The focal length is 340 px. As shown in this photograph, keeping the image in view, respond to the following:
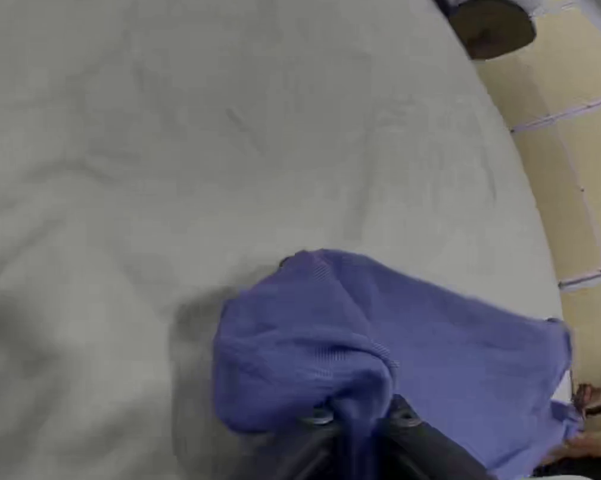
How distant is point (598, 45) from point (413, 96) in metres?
2.39

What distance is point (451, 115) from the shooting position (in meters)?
0.42

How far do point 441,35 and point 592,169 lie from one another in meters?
1.43

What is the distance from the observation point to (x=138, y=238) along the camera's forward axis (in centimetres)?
9.6

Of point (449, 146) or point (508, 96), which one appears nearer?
point (449, 146)

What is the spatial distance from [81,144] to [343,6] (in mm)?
261

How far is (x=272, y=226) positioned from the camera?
0.438ft

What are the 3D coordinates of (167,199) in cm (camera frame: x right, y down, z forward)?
(-4.3, -1.3, 10.5)

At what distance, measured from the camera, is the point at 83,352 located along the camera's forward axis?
76mm

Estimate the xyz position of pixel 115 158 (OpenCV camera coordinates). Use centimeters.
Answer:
(-5.9, -2.5, 9.6)

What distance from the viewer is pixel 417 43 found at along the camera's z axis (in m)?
0.41

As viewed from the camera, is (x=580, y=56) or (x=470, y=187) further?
(x=580, y=56)

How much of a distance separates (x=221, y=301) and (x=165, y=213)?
3.3cm

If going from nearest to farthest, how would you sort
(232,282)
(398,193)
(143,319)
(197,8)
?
(143,319) → (232,282) → (197,8) → (398,193)

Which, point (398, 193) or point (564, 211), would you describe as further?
point (564, 211)

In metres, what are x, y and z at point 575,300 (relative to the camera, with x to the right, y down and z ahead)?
(1.335, 0.303, 1.269)

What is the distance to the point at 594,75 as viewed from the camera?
138.9 centimetres

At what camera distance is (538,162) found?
1.57m

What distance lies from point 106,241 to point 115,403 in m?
0.04

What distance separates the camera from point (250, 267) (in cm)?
12.0

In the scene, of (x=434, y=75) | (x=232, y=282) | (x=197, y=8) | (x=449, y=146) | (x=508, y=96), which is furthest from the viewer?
(x=508, y=96)

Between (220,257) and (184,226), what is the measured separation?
1.6 cm

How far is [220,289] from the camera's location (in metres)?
0.11
